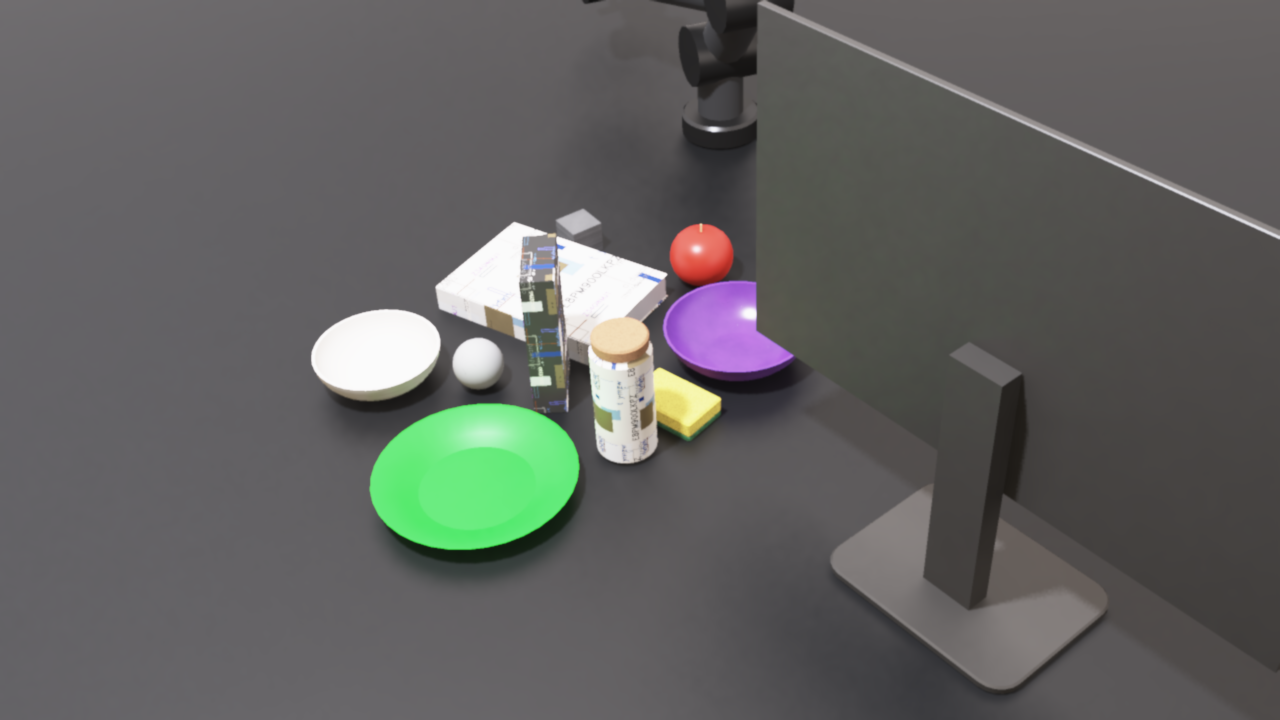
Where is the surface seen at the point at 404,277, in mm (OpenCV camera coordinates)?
(-294, -103, 1766)

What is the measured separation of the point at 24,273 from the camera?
1.813m

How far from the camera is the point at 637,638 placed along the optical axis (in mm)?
1305

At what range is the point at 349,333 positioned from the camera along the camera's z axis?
5.378 feet

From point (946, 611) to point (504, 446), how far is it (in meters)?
0.494

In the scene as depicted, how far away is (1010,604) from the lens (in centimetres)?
130.3

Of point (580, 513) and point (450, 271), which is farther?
point (450, 271)

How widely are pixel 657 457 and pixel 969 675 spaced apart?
0.406 metres

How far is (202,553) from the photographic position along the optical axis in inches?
55.73

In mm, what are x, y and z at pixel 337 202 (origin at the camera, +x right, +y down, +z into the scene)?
(-408, -212, 1908)

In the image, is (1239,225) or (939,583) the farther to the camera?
(939,583)

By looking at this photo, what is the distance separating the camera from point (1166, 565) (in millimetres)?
1110

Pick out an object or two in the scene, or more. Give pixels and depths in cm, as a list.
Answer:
- ball [478, 363]: 155.4 cm
- jar [623, 389]: 141.5 cm

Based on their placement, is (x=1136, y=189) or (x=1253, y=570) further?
(x=1253, y=570)

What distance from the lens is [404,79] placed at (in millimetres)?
2170

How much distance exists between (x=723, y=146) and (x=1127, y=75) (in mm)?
621

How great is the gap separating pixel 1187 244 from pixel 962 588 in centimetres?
44.6

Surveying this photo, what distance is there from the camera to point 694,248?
66.01 inches
